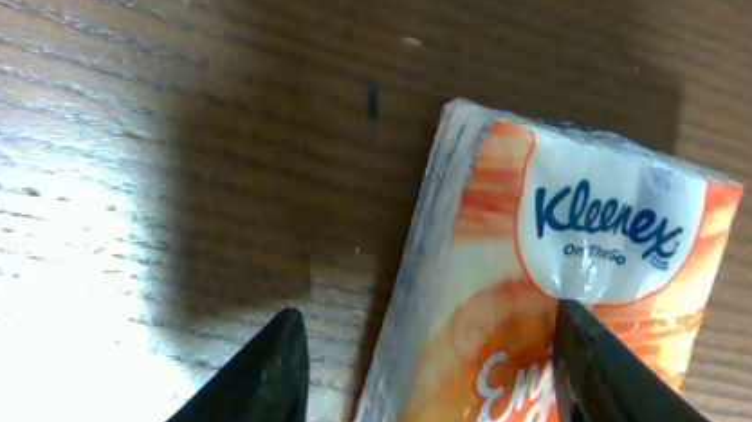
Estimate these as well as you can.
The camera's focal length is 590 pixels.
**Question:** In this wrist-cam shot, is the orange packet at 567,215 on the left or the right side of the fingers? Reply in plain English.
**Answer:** To bring the tool in line with the orange packet at 567,215, nudge it right.

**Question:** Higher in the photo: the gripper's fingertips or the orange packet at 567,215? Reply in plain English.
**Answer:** The orange packet at 567,215 is higher in the photo.

